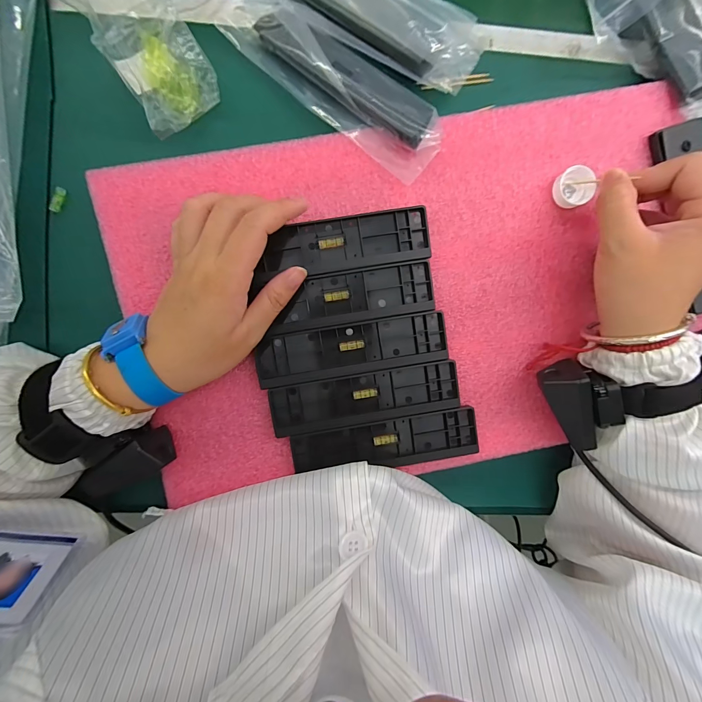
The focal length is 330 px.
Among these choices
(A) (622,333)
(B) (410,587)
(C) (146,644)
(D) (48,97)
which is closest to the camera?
(C) (146,644)

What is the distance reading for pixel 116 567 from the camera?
0.675 feet

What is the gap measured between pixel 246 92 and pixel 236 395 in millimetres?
255

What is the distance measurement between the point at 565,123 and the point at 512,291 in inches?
5.71

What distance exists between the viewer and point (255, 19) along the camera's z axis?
0.863 ft

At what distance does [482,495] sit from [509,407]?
0.127 m

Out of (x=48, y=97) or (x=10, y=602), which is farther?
(x=48, y=97)

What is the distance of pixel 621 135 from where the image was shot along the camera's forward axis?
0.928 ft

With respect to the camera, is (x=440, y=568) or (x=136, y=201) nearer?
(x=440, y=568)

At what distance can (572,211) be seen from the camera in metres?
0.286

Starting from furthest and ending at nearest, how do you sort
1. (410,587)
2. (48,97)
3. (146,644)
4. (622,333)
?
(48,97), (622,333), (410,587), (146,644)

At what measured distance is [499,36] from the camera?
29.1cm

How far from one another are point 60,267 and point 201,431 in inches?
7.46

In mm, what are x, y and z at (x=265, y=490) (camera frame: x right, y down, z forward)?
(-63, 102, 245)

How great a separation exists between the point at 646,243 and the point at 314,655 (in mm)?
316

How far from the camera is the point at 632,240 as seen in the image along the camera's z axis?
22.2 centimetres

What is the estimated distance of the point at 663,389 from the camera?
0.238m

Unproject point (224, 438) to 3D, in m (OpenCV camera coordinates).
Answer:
(-0.109, 0.075, 0.286)

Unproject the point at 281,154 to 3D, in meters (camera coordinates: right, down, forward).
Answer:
(-0.056, -0.158, 0.267)

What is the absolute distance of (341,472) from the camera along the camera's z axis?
253 millimetres

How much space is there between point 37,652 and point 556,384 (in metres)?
0.347

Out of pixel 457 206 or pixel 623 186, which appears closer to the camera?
pixel 623 186

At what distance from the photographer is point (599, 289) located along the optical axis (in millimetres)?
246
